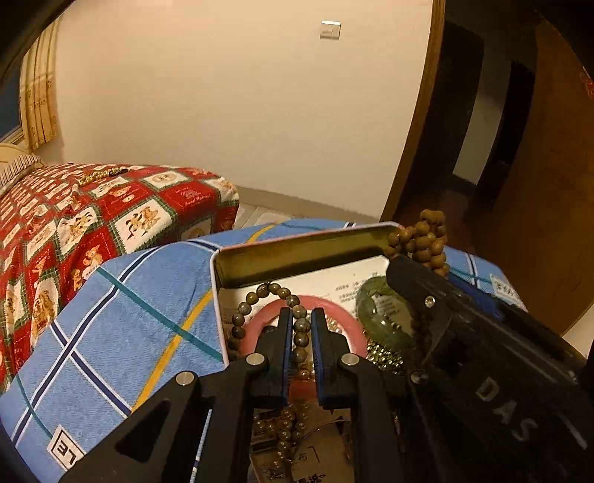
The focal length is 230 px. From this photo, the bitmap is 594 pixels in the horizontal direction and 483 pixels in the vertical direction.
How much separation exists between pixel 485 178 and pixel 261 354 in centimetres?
324.0

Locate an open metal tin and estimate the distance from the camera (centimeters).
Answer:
(297,249), 16.3 centimeters

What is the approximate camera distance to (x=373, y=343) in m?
0.140

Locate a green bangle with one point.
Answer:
(371, 301)

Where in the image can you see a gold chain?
[97,177]

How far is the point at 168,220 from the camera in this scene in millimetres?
261

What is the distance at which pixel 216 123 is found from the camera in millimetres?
1045

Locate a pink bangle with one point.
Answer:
[345,316]

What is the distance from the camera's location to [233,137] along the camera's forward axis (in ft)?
3.588

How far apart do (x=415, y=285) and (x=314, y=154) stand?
111.8 cm

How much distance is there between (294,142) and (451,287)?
114.1 cm

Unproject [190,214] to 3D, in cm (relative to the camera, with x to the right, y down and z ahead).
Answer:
(-15.8, -6.1, 30.1)

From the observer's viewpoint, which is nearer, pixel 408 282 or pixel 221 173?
pixel 408 282

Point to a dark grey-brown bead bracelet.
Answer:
(256, 297)

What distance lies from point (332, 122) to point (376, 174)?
0.345 m

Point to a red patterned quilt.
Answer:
(74, 216)

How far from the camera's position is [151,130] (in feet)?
3.668

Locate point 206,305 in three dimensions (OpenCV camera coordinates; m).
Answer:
(-0.070, 0.037, 0.159)

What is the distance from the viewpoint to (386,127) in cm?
89.3

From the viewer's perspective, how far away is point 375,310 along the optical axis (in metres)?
0.145

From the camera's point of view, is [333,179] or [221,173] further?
[221,173]

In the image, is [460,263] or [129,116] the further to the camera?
[129,116]

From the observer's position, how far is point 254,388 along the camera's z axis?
0.065 metres
